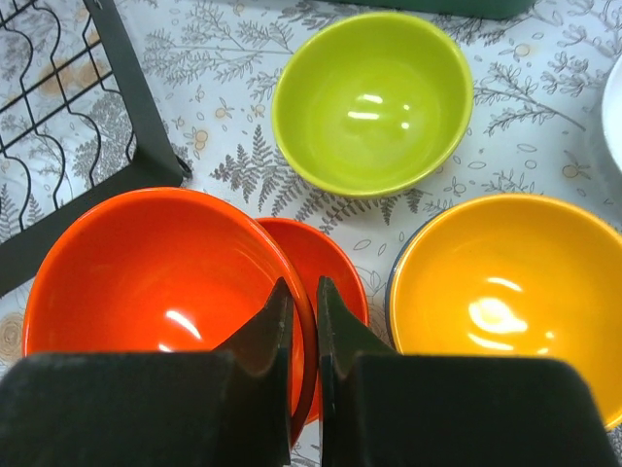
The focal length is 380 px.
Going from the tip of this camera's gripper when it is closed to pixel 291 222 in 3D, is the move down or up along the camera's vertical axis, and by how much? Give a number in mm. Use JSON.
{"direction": "up", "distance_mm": 28}

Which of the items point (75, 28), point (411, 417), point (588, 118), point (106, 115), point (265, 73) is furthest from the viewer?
point (75, 28)

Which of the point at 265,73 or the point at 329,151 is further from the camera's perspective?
the point at 265,73

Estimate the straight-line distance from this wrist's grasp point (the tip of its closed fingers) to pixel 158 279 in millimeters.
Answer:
72

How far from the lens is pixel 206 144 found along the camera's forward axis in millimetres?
301

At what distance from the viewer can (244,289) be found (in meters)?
0.175

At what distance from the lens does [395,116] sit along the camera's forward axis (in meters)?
0.239

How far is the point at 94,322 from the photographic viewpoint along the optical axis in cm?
16.4

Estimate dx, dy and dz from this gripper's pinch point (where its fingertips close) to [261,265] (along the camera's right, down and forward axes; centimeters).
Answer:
(-2.0, -0.7, 1.4)

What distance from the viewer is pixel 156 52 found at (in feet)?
1.093

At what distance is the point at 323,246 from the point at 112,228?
0.341ft

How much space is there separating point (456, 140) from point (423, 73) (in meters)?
0.060

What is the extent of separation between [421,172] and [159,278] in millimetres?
137

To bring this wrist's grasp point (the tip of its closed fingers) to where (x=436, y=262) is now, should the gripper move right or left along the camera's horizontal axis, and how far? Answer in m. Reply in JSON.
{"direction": "right", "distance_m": 0.067}

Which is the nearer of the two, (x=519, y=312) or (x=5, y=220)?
(x=519, y=312)

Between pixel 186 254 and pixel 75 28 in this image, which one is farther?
pixel 75 28

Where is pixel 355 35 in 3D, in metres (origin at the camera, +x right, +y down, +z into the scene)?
(0.026, -0.122, 0.229)

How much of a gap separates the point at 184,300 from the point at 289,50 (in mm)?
219

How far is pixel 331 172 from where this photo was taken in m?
0.232

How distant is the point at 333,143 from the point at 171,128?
5.92 inches

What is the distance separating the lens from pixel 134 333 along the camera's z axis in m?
0.174

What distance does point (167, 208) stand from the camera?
142mm

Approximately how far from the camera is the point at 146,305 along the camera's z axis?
0.175 metres

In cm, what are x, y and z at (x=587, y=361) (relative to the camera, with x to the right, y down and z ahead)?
(12.9, 5.8, 17.7)

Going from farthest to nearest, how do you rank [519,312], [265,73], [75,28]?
1. [75,28]
2. [265,73]
3. [519,312]

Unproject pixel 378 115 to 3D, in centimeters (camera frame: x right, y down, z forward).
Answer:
(4.3, -7.8, 24.2)

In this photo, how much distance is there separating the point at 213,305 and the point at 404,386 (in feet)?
0.516
